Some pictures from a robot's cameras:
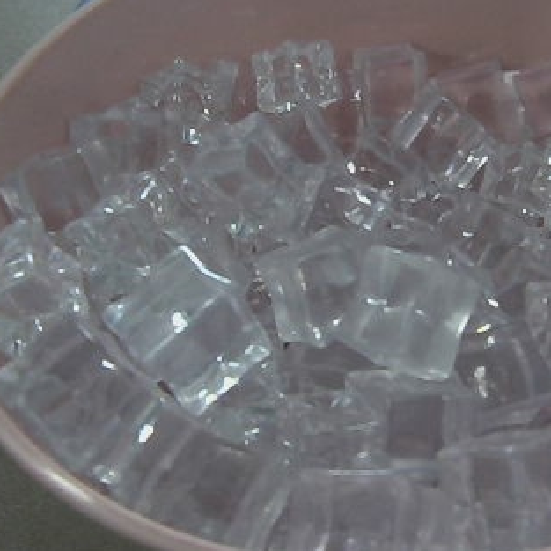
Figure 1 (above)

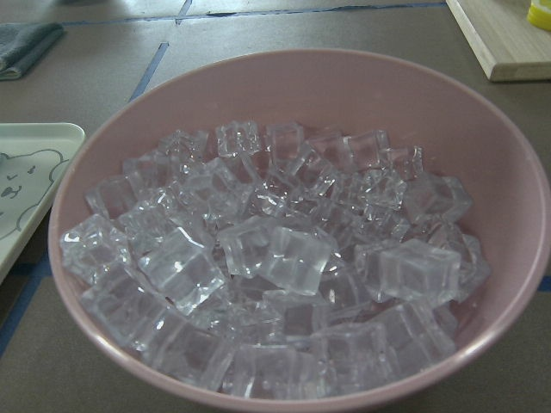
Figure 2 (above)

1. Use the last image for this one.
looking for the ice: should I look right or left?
left
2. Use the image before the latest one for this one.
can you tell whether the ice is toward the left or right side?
right
